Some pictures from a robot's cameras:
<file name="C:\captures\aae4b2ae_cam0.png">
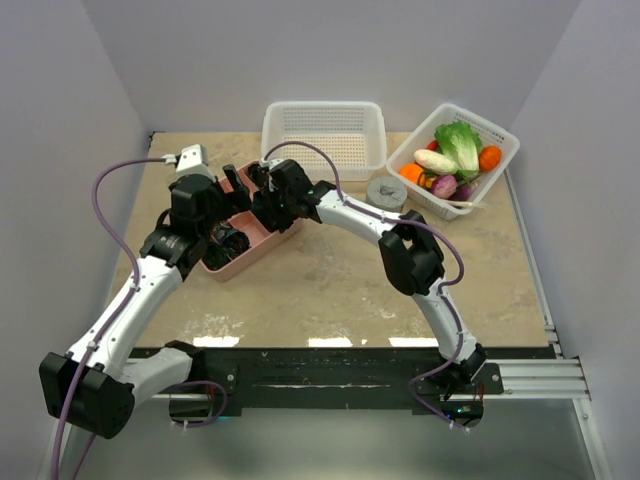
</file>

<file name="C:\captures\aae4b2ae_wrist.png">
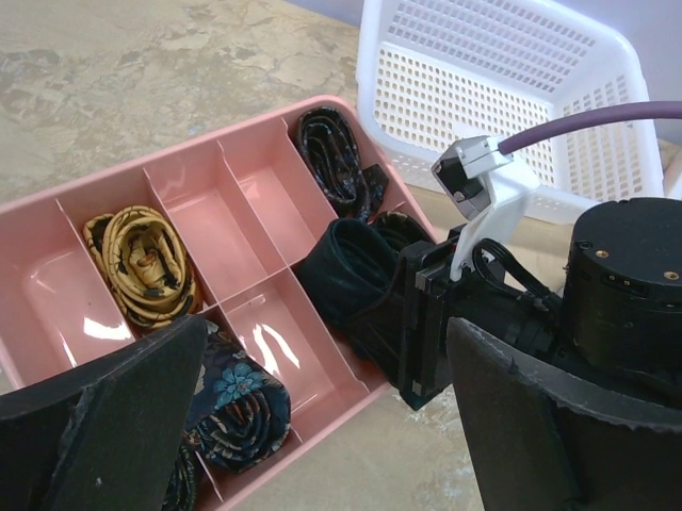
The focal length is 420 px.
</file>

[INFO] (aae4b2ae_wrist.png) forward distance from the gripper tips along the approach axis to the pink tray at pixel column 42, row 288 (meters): 0.120
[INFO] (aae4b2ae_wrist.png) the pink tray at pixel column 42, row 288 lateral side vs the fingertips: left
